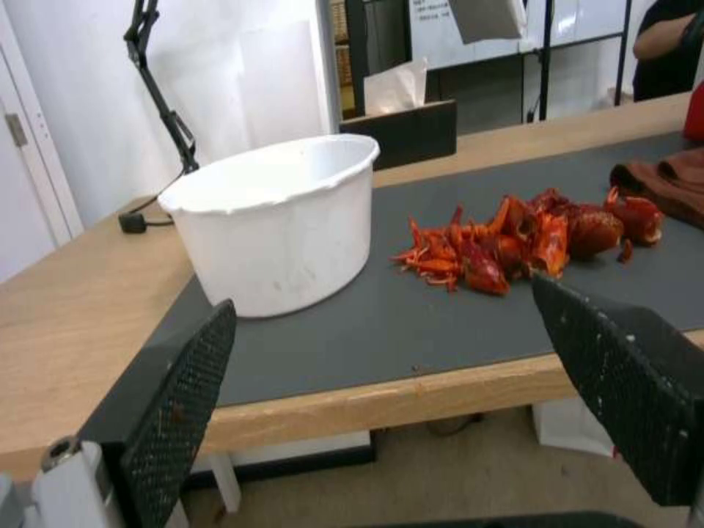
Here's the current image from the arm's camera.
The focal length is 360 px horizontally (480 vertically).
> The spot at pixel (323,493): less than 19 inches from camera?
nope
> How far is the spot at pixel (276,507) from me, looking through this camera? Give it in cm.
around 102.0 centimetres
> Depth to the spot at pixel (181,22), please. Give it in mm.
around 752 millimetres
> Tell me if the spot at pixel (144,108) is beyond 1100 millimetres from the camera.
nope
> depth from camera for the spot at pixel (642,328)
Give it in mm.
around 80 millimetres
